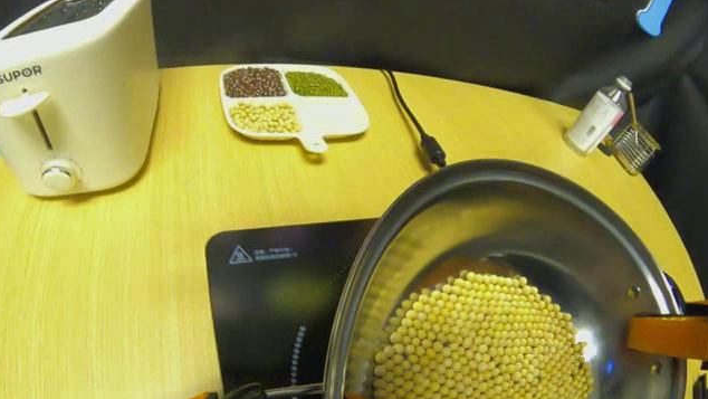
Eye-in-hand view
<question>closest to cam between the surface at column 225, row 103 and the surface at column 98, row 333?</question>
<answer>the surface at column 98, row 333</answer>
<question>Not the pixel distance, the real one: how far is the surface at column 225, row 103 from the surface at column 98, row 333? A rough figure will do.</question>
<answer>27cm</answer>
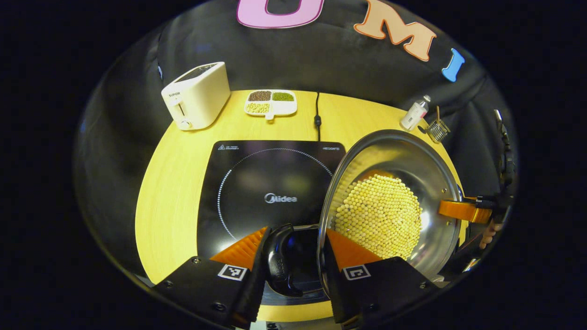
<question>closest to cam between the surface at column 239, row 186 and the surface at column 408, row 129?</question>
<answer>the surface at column 239, row 186</answer>
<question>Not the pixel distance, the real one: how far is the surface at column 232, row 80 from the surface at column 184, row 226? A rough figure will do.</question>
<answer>51cm</answer>
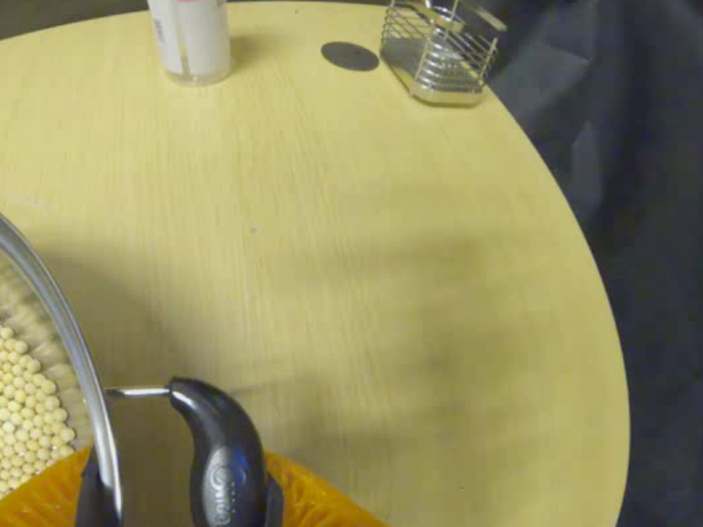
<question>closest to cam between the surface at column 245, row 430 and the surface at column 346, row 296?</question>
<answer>the surface at column 245, row 430</answer>
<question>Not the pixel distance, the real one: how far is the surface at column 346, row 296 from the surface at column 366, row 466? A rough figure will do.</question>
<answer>11cm</answer>
